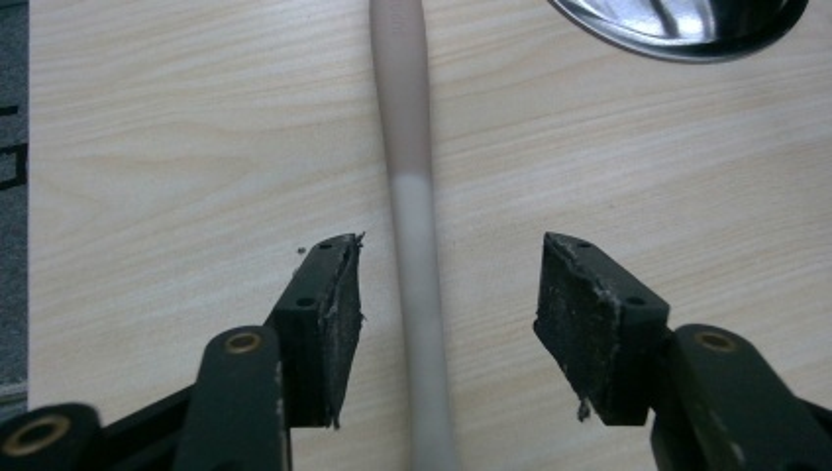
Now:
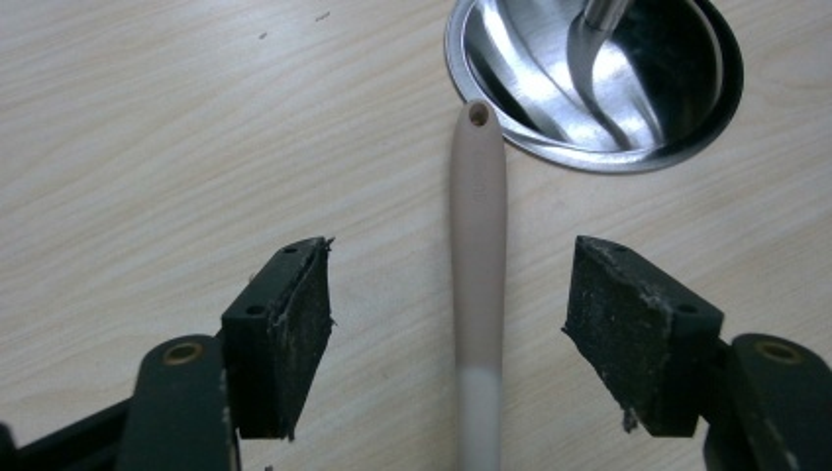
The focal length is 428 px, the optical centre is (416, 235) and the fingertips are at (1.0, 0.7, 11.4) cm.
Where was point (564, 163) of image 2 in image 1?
[614, 41]
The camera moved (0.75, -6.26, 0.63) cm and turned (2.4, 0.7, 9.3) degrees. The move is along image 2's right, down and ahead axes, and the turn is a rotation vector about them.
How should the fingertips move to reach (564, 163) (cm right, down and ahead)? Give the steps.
Match in image 1: (614, 41)
Lens distortion: small
Without the rotation = (614, 41) rotated by (-2.4, -0.7, -9.3) degrees = (572, 35)
Parallax in y = 35 - 163 = -128 px
Pixels from centre = 35 - 235 = -200 px
Depth = (focal length × move down - pixels from centre × move ahead) / parallax = (428 × (-6.26) - (-200) × 0.63) / (-128) = (-2679.28 - (-126)) / (-128) = -2553.28 / (-128) = 19.9 cm
Right of the camera = (x - centre x) × depth / focal length = (564 - 416) × 19.9 / 428 = 6.9 cm
Down from the camera = (y - centre y) × depth / focal length = (163 - 235) × 19.9 / 428 = -3.3 cm
From the fingertips = (right, down, depth) - fingertips = (6.9, -3.3, 19.9) - (1.0, 0.7, 11.4) = (5.9, -4.0, 8.5) cm
Would the fingertips close on that exact spot? no
